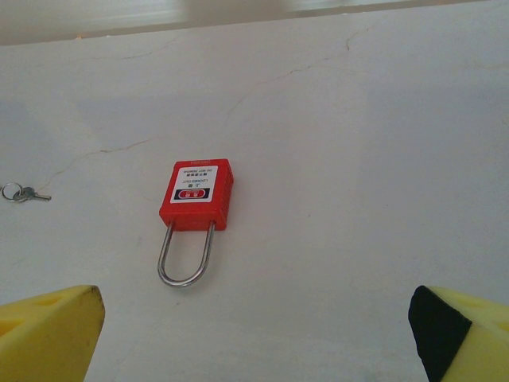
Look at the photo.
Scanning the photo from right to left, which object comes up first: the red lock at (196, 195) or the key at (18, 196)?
the red lock
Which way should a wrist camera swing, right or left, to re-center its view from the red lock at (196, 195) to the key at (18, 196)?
left
